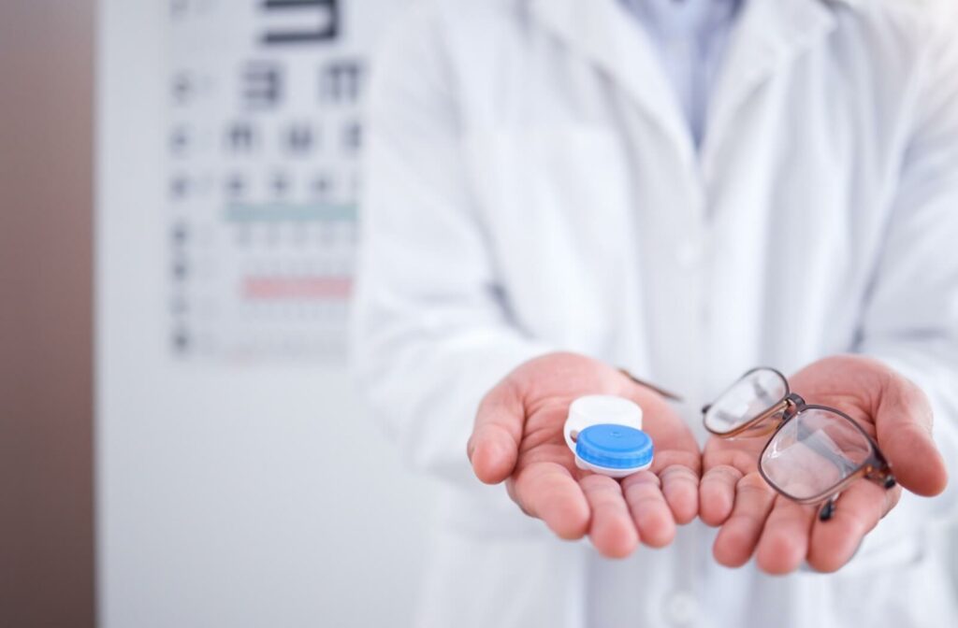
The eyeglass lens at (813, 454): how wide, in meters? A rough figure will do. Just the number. 0.04
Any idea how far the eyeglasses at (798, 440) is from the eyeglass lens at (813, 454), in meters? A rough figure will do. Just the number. 0.01
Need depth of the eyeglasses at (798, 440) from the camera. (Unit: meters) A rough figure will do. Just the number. 0.31
